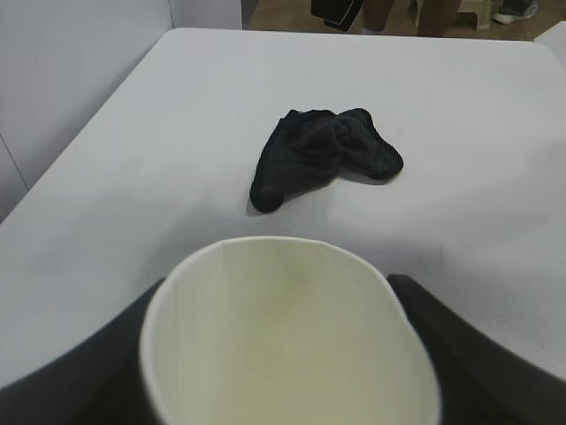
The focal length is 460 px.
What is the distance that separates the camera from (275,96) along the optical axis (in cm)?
56.6

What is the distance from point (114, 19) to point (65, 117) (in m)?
0.16

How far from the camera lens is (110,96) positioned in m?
0.59

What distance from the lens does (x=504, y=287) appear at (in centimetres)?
34.1

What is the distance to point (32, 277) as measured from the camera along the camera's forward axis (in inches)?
14.11

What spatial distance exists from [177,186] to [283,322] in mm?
319

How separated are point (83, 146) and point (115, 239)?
156 millimetres

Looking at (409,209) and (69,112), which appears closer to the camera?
(409,209)

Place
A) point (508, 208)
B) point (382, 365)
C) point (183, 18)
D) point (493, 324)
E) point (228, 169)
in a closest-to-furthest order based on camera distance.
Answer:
1. point (382, 365)
2. point (493, 324)
3. point (508, 208)
4. point (228, 169)
5. point (183, 18)

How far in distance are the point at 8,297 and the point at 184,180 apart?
0.17 meters

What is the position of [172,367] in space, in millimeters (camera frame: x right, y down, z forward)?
(-28, 40, 109)

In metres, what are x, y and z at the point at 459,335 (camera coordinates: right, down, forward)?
(0.033, 0.026, 0.089)

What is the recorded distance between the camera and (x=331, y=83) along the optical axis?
0.59m

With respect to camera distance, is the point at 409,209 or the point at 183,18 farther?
the point at 183,18

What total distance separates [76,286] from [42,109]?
0.718ft

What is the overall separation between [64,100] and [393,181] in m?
0.36

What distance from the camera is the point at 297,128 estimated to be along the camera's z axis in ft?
1.57

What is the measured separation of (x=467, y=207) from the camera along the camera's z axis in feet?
1.33

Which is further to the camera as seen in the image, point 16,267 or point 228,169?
point 228,169

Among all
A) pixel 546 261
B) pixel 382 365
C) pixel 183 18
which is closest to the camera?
pixel 382 365

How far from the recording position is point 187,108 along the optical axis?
21.61 inches

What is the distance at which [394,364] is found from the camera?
113 millimetres

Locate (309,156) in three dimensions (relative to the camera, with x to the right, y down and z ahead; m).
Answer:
(0.020, -0.042, 0.439)
